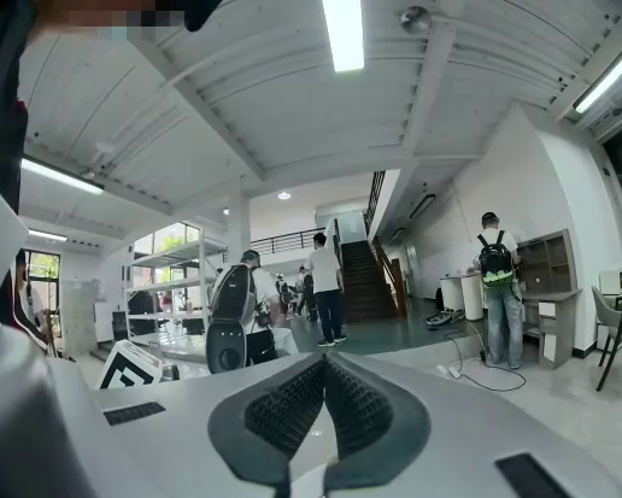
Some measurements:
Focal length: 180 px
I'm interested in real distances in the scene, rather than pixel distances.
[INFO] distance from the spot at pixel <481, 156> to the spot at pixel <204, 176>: 422.9 cm
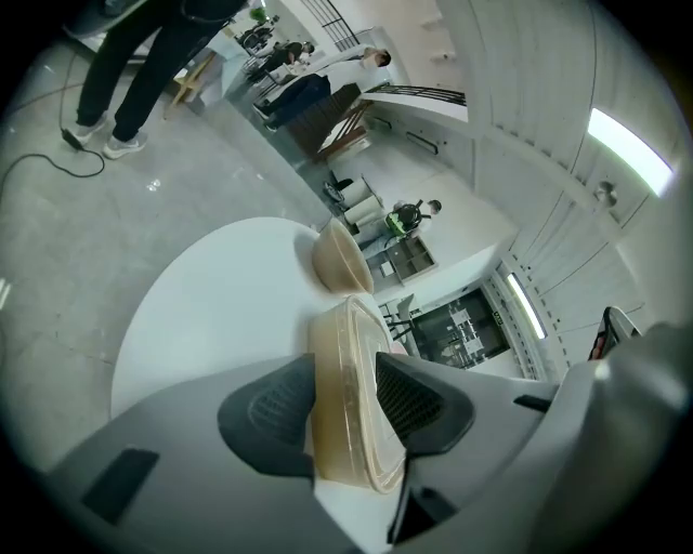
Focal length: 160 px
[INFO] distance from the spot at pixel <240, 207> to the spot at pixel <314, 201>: 110.4 cm
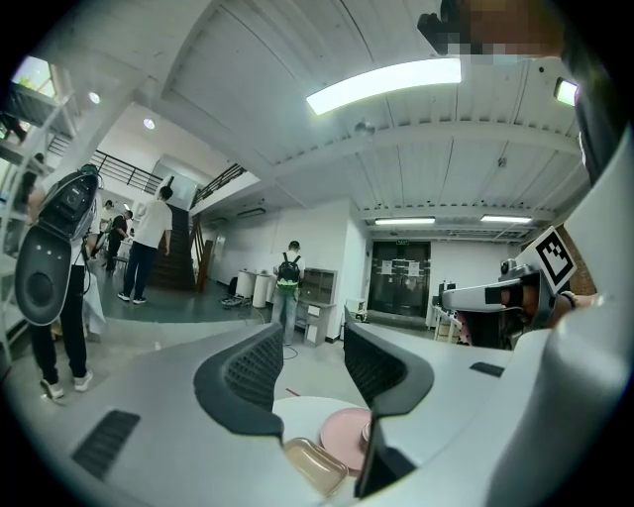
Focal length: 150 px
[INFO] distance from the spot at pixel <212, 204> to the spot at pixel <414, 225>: 589.7 cm
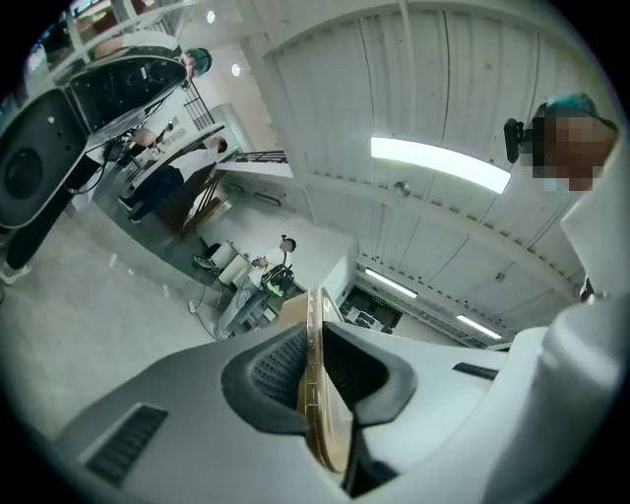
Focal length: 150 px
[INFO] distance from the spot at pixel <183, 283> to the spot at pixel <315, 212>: 284.4 cm
